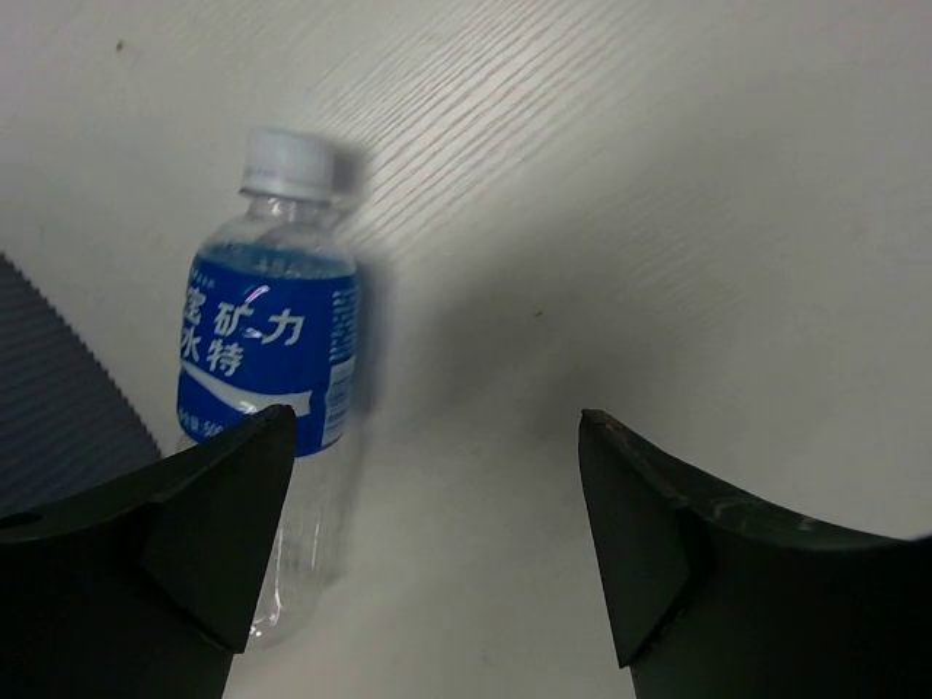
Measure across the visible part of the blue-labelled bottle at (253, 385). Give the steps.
Physical size ≈ 6.2 cm
Endpoints: (180, 380), (350, 393)
Size in the image = sqrt((350 - 180)^2 + (393 - 380)^2) = 170 px
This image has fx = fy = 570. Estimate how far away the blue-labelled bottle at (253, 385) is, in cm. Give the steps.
Distance = focal length * physical size / size in the image = 570 * 6.2 / 170 = 20.8 cm
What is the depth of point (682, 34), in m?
0.21
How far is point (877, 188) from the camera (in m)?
0.22
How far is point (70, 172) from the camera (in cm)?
24.3
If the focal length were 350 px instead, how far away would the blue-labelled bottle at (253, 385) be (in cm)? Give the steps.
Distance = focal length * physical size / size in the image = 350 * 6.2 / 170 = 12.8 cm
